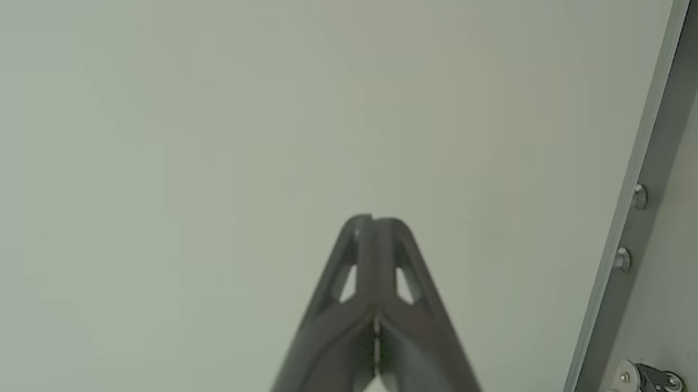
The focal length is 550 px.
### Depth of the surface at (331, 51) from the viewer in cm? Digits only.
61.5

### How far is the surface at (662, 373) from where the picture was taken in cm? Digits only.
71.6

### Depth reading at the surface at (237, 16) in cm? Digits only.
58.9

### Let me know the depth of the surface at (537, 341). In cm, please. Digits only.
85.2

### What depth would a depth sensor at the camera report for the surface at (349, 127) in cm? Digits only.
65.9

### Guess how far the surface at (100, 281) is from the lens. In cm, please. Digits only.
73.0

